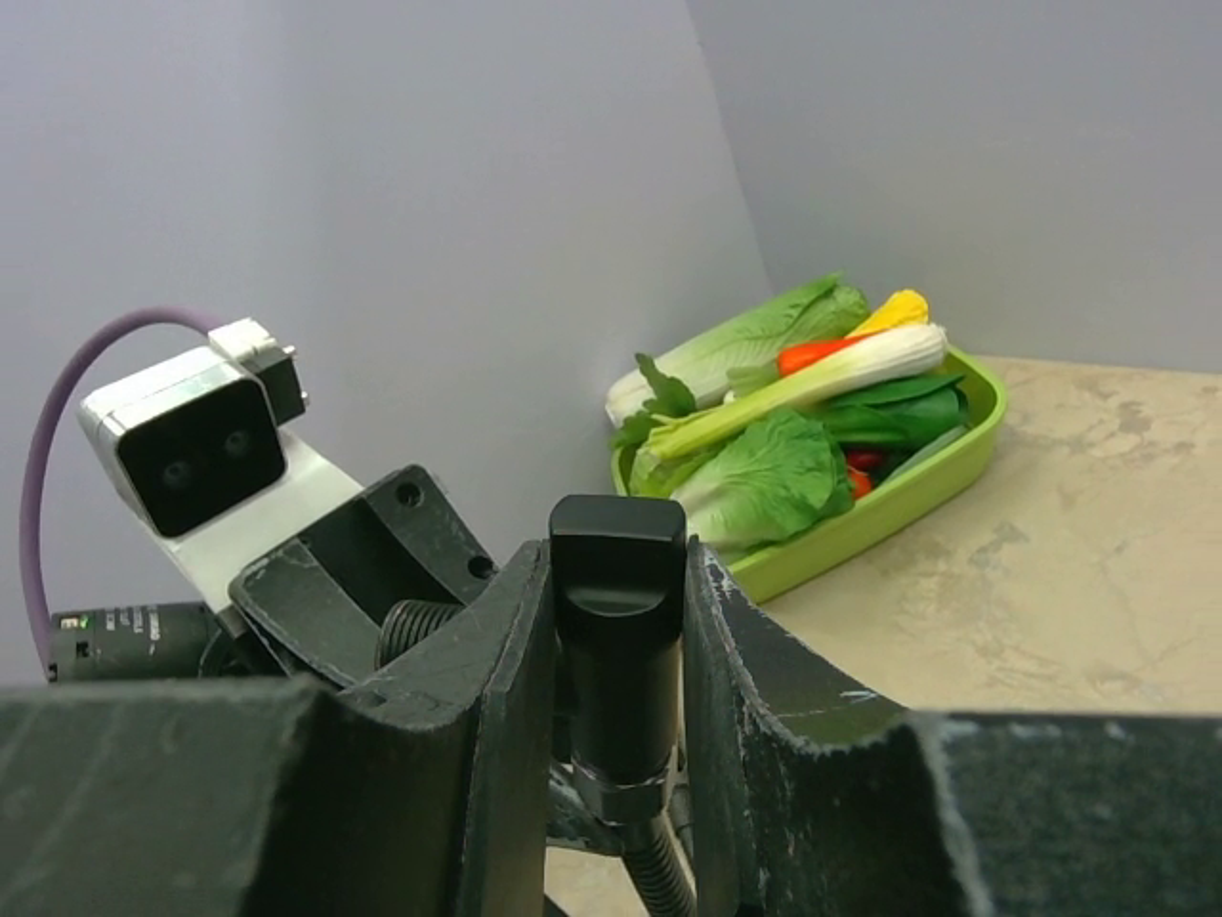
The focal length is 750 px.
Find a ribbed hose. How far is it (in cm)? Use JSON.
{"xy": [655, 870], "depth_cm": 18.0}
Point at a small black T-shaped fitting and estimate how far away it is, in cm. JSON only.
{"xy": [617, 545], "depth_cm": 13.1}
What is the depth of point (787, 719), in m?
0.067
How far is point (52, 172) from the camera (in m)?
0.470
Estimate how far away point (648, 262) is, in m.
0.829
